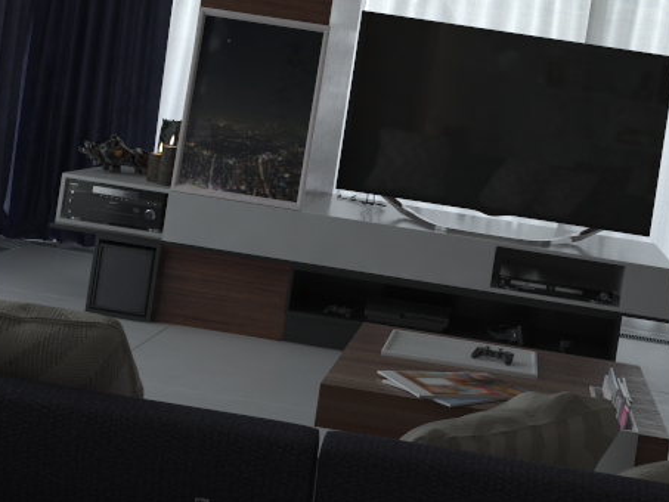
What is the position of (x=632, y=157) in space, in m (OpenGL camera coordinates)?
(1.14, 0.35, -4.93)

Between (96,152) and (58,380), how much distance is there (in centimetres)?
365

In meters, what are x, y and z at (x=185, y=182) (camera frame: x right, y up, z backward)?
(-0.56, 0.26, -4.99)

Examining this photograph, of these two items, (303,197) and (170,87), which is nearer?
(303,197)

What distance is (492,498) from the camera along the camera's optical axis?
5.27 feet

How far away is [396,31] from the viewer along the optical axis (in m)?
5.00

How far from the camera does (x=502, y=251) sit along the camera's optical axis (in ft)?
17.4

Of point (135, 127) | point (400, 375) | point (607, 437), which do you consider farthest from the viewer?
point (135, 127)

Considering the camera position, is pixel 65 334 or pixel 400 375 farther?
pixel 400 375

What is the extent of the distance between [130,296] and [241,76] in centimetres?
92

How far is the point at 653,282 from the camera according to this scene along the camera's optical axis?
4.77 metres

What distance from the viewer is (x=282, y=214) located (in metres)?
4.94

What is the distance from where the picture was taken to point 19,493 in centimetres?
172

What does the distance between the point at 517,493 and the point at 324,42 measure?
3.46 m

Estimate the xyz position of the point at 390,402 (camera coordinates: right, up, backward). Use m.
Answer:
(0.13, -0.34, -3.02)

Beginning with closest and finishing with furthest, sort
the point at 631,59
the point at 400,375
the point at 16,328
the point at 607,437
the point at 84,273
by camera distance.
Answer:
the point at 16,328, the point at 607,437, the point at 400,375, the point at 631,59, the point at 84,273

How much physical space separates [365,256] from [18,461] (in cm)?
326

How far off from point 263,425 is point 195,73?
3.45 m

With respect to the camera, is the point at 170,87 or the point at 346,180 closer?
the point at 346,180

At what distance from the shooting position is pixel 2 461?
1.70m

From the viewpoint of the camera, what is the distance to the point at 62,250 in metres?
6.43

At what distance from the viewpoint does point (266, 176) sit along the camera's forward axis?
4951 mm

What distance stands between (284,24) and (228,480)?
3431 millimetres
